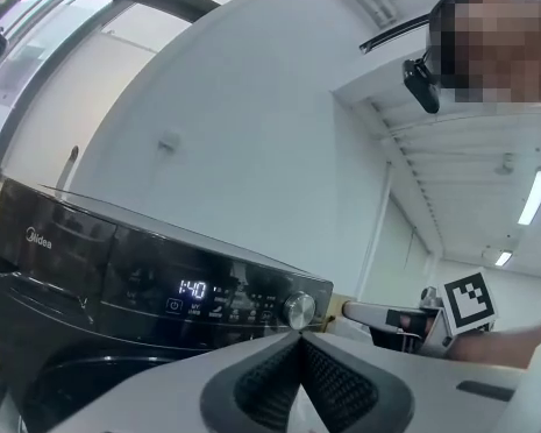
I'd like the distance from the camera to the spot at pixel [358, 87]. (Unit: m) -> 1.28 m
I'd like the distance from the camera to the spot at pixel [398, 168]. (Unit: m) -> 2.06 m
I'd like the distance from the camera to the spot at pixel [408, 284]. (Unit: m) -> 2.97 m
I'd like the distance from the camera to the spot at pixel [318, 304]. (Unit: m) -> 0.31 m
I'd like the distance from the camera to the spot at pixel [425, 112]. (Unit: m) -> 1.31 m
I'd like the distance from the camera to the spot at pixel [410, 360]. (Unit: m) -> 0.05 m
